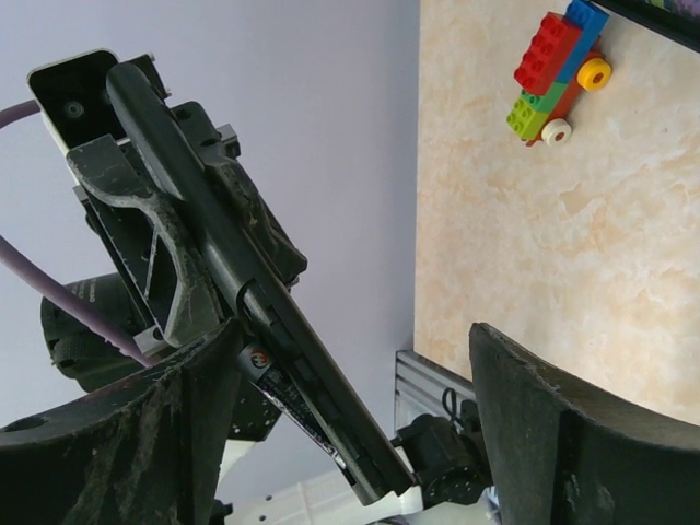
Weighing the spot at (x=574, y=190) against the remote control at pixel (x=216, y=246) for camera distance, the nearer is the remote control at pixel (x=216, y=246).
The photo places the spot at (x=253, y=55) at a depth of 0.713 meters.
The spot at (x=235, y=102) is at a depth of 0.710 meters.
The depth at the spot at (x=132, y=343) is 0.216 meters.
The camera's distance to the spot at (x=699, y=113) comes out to 0.356 meters.
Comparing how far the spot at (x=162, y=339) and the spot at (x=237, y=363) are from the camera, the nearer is the spot at (x=237, y=363).
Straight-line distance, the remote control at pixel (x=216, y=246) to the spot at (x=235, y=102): 0.642 meters.
